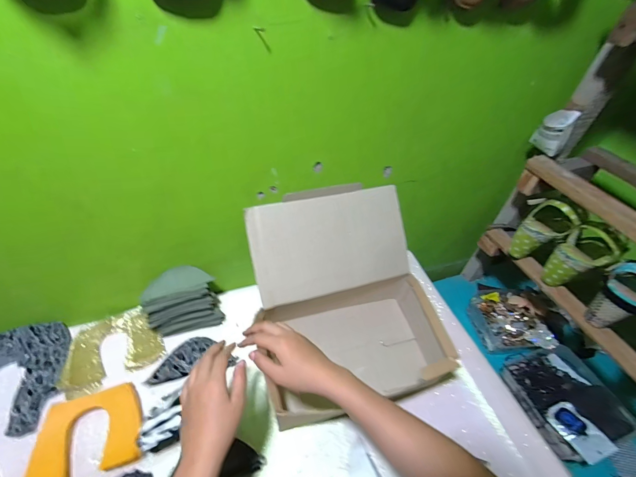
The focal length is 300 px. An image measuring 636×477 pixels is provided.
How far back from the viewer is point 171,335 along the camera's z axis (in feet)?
2.027

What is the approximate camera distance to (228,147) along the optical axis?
0.457 metres

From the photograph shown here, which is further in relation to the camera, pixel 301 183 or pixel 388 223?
pixel 388 223

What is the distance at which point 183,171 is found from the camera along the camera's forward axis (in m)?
0.467

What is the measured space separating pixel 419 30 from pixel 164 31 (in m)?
0.338

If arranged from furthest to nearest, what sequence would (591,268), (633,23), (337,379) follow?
(591,268)
(633,23)
(337,379)

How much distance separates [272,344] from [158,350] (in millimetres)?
342

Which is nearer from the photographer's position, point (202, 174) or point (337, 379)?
point (337, 379)

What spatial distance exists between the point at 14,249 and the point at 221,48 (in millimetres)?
444

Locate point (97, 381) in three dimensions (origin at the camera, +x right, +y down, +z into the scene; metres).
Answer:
(-0.405, 0.262, 0.544)

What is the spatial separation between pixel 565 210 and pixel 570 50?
0.923 feet

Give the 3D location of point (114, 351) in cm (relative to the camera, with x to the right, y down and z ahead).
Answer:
(-40.1, 22.3, 58.4)

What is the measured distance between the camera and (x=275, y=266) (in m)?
0.569

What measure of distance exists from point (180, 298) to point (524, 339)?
0.788 meters

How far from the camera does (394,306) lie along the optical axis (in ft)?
2.246

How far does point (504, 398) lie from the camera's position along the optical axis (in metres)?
0.549

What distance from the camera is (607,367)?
70.8 cm

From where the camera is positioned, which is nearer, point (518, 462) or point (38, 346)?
point (518, 462)

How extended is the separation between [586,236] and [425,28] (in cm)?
56.4

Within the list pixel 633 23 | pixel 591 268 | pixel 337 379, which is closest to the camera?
pixel 337 379

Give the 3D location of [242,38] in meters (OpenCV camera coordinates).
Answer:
(-0.092, -0.245, 0.363)

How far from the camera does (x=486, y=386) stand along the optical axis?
570 mm

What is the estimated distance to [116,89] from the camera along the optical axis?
0.362 meters
